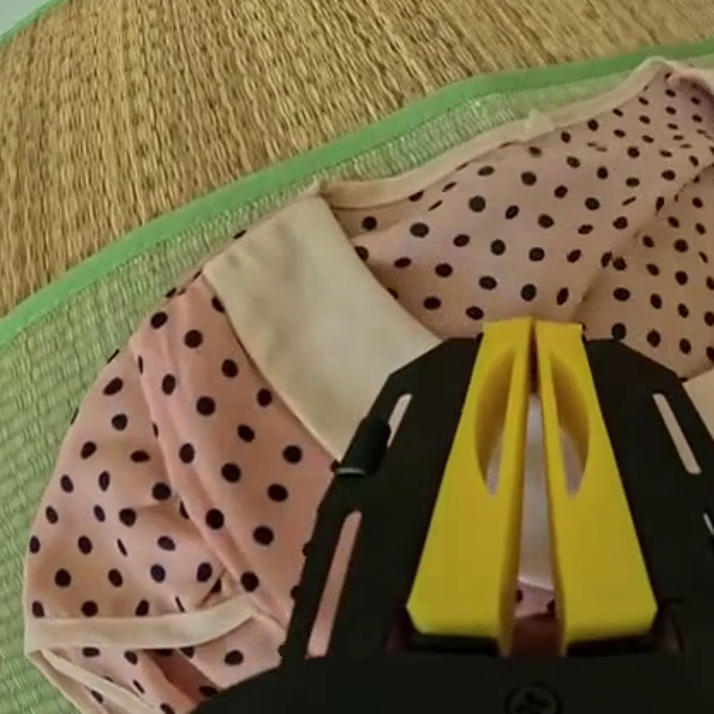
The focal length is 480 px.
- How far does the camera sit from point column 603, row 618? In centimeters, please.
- Looks like 5.6 centimeters.
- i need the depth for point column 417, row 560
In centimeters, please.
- Looks like 7.2 centimeters.
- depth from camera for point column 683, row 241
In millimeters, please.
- 184 millimeters or so.
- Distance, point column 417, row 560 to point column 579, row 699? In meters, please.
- Roughly 0.033 meters.
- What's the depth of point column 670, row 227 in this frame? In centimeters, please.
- Approximately 18.5 centimeters.
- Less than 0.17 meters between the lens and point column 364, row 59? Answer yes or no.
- No
